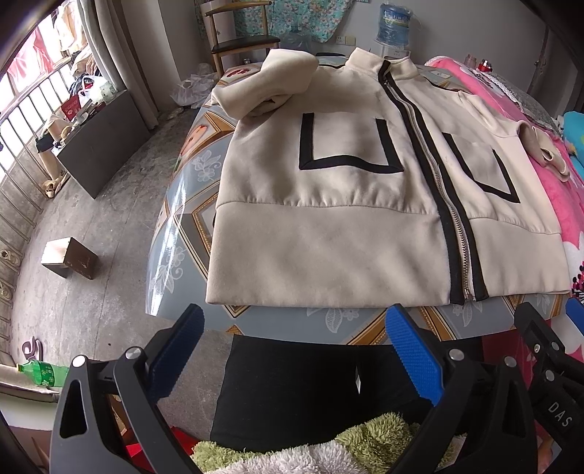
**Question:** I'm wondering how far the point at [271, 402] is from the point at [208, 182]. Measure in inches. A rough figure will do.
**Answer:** about 10 in

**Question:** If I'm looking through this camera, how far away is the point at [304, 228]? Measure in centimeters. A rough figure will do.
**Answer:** about 13 cm

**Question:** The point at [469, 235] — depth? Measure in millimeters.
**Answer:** about 117 mm

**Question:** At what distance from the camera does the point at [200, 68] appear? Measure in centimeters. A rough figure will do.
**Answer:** about 119 cm

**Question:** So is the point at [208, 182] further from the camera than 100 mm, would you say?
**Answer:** yes

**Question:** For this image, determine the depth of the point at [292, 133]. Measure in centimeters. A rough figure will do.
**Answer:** about 17 cm

